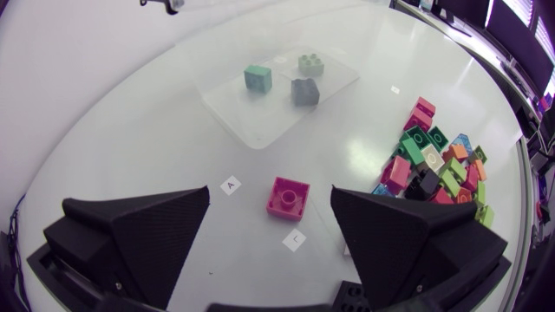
what depth is the spot at (124, 138) at
Answer:
Around 24.3 centimeters.
I want to know how far the spot at (105, 196) is from the camera.
Answer:
Around 18.8 centimeters.
How far are the spot at (188, 199) and the spot at (269, 265) from each other?
Answer:
Around 11.6 centimeters.
Determine whether the spot at (269, 265) or the spot at (366, 255) is closer to the camera.
Answer:
The spot at (366, 255).
Of the two, the spot at (188, 199) and the spot at (201, 150), which one is farther back?
Answer:
The spot at (201, 150).
